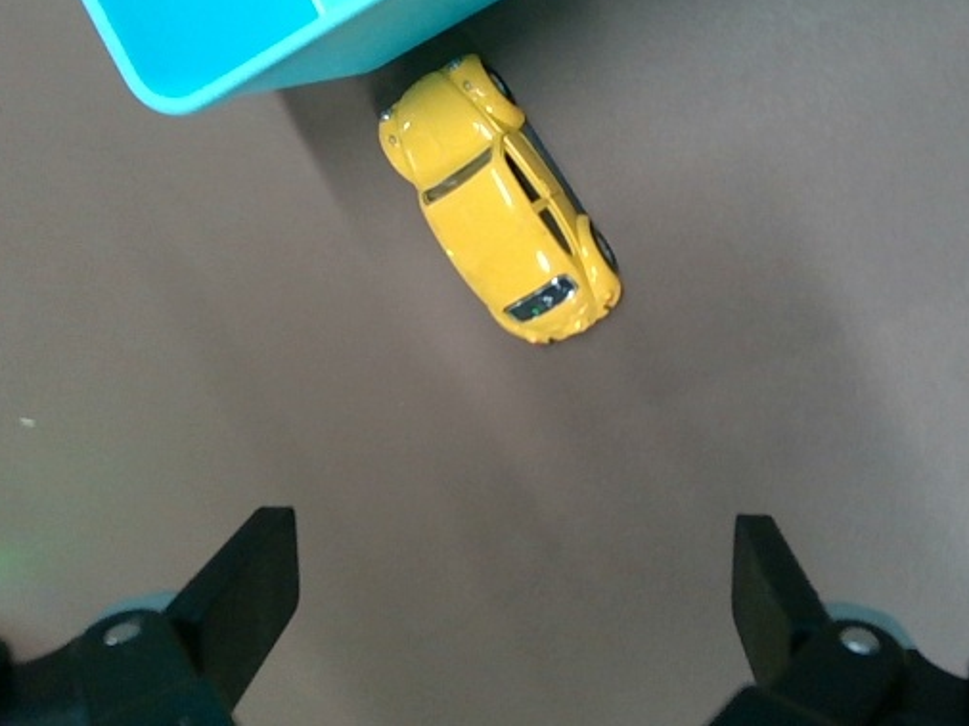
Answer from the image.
| viewer distance to the car (centimetres) | 24.6 |
| the car width, estimated (centimetres) | 4.8 |
| the car maximum length (centimetres) | 10.5 |
